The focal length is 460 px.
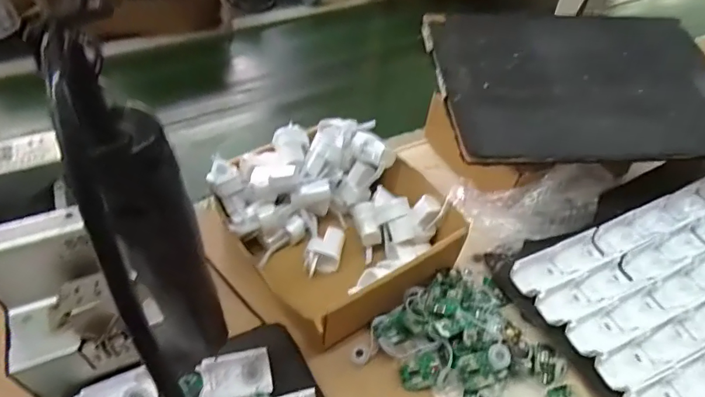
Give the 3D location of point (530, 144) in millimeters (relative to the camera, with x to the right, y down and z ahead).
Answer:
(178, -53, 479)

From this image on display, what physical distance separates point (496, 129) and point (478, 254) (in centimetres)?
12.9

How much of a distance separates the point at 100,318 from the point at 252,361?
12.4 centimetres

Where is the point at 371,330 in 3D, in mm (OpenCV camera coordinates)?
(17, 121, 420)

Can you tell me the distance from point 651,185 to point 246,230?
463mm

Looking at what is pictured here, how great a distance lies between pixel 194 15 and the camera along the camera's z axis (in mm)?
872

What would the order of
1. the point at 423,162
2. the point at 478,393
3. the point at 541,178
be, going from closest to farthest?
the point at 478,393 < the point at 541,178 < the point at 423,162

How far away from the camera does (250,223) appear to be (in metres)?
0.46

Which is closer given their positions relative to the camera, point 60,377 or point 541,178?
point 60,377

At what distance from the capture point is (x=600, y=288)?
0.46 meters

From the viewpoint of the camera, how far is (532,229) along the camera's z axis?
0.49 metres

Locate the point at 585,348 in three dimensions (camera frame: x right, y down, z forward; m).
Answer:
(0.207, 0.134, 0.416)

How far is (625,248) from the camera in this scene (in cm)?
48.9

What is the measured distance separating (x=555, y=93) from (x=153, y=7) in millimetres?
695

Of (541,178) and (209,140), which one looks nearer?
(541,178)

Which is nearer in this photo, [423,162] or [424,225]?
[424,225]

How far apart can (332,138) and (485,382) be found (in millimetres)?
281

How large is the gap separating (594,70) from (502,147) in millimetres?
186

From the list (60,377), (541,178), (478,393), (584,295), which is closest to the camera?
(60,377)

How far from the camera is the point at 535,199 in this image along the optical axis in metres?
0.50

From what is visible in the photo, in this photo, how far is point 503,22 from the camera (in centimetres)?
60.4

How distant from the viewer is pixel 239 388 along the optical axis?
37.0cm

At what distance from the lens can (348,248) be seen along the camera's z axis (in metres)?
0.51
